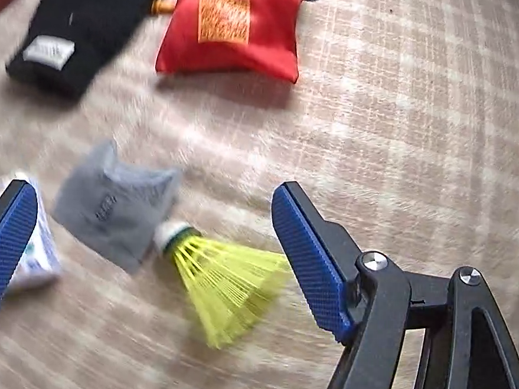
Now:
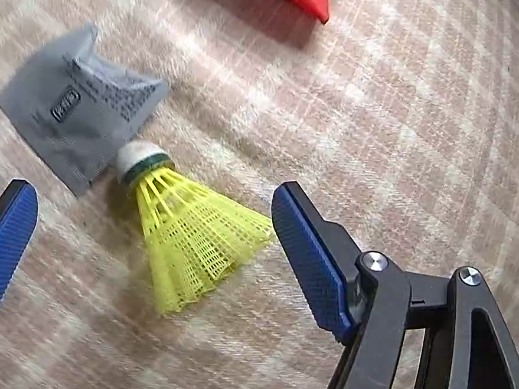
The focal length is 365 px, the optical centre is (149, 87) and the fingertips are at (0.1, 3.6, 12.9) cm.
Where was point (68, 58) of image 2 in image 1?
[99, 171]
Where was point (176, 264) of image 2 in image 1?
[213, 306]
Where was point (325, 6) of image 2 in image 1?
[294, 66]
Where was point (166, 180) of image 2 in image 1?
[194, 245]
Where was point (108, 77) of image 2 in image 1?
[133, 178]
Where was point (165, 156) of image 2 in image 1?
[189, 227]
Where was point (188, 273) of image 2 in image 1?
[223, 310]
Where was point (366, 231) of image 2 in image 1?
[378, 239]
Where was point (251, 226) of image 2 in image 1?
[274, 264]
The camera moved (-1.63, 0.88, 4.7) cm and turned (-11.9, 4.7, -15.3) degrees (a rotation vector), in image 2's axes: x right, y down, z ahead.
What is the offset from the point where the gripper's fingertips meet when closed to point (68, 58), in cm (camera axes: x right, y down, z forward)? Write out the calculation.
Match in image 1: (99, 171)
Lens distortion: too large to triangulate
Depth by eye ≈ 18.6 cm
Right of the camera = (x - centre x) × depth / focal length = (68 - 149) × 18.6 / 365 = -4.1 cm
Down from the camera = (y - centre y) × depth / focal length = (58 - 87) × 18.6 / 365 = -1.5 cm
Offset = (right, down, depth) - fingertips = (-4.1, -1.5, 18.6) - (0.1, 3.6, 12.9) = (-4.2, -5.1, 5.7) cm
Between the fingers? no
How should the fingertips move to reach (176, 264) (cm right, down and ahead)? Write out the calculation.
Match in image 1: (213, 306)
Lens distortion: too large to triangulate
Depth by eye ≈ 12.9 cm
Right of the camera ≈ 1.1 cm
Down from the camera ≈ 6.8 cm
Offset = (right, down, depth) - fingertips = (1.1, 6.8, 12.9) - (0.1, 3.6, 12.9) = (1.0, 3.2, 0.0) cm
Between the fingers? no
